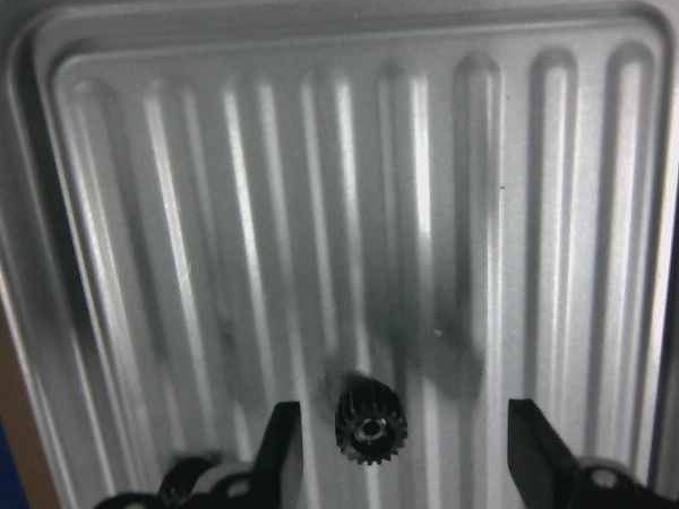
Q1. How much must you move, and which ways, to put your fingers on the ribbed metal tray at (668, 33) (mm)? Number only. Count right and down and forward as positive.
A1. [+67, -114, -15]

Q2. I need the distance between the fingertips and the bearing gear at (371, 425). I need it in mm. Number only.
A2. 10

